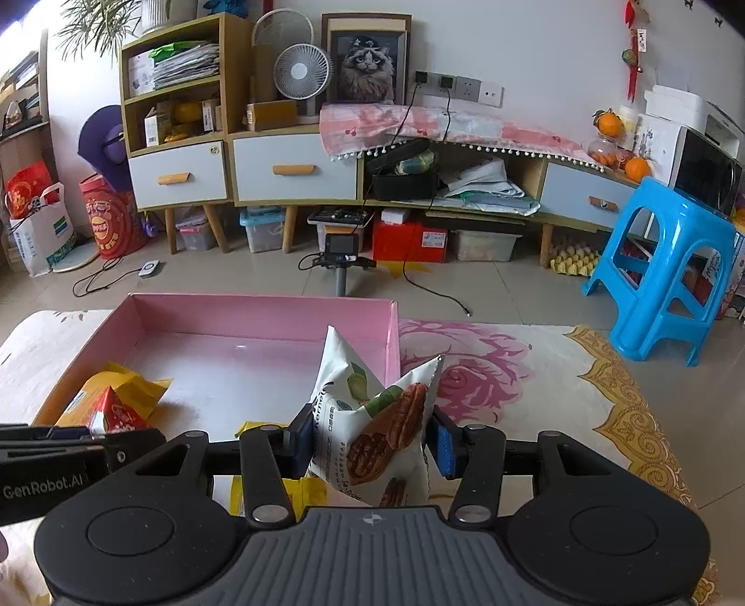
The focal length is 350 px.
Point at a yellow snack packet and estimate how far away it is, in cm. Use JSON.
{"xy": [306, 491], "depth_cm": 16.4}
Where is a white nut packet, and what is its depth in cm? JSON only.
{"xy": [368, 430], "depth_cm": 10.8}
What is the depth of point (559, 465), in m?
0.069
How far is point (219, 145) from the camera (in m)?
0.821
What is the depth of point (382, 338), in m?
0.281
